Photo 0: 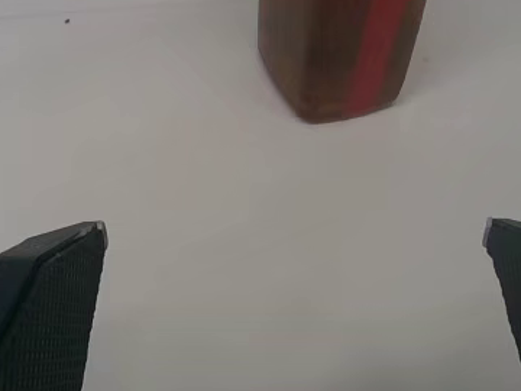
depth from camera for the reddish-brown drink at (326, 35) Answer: It's 168 mm away.
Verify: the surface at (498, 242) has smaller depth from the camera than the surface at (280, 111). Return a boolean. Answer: true
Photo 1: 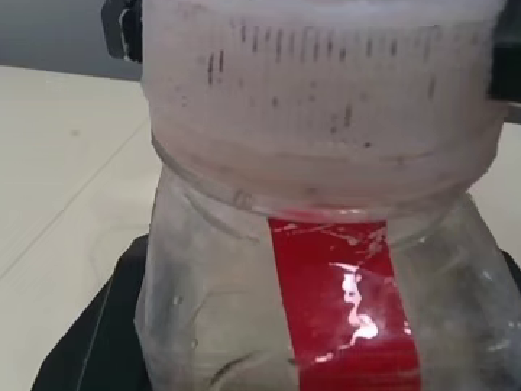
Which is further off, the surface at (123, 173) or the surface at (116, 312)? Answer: The more distant is the surface at (123, 173).
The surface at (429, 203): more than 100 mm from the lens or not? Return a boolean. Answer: false
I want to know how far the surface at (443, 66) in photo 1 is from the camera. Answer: 59 mm from the camera.
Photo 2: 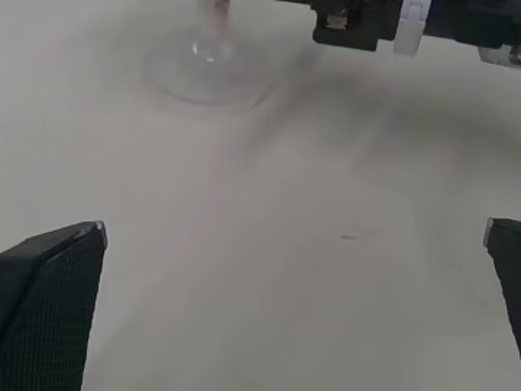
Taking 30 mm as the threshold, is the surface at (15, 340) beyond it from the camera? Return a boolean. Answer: true
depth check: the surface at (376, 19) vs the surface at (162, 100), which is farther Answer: The surface at (162, 100) lies farther out.
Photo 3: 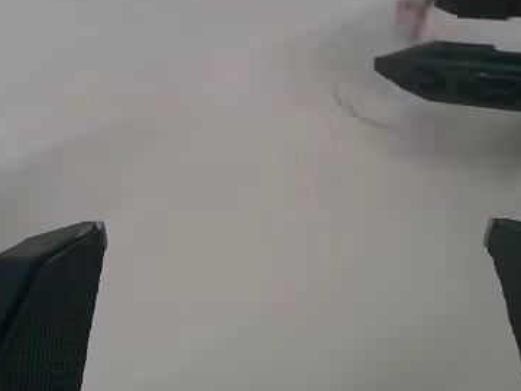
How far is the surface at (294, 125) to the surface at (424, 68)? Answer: Roughly 75 mm.
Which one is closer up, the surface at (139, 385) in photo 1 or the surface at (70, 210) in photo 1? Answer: The surface at (139, 385) in photo 1.
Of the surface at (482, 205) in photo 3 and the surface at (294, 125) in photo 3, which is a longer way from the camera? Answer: The surface at (294, 125) in photo 3 is further away.
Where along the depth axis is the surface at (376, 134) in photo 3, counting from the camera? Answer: I'd estimate 290 mm.
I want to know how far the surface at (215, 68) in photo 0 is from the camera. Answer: I'd say 216 mm.
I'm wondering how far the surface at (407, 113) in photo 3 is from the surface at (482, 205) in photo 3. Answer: My estimate is 70 mm.
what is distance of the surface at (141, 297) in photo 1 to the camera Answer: Looks like 68 mm.
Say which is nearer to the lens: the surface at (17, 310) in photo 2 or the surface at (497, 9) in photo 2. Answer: The surface at (17, 310) in photo 2.
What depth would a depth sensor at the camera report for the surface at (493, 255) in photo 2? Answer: 104 mm, roughly.
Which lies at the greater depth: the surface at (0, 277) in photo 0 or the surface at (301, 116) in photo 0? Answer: The surface at (301, 116) in photo 0.
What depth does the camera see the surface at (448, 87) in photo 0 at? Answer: Close to 213 mm.
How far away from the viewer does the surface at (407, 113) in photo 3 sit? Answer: Around 301 mm.
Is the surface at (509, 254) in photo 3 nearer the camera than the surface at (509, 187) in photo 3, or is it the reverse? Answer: Looks like the surface at (509, 254) in photo 3.
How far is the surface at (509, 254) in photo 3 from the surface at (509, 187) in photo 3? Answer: I'd say 182 mm.
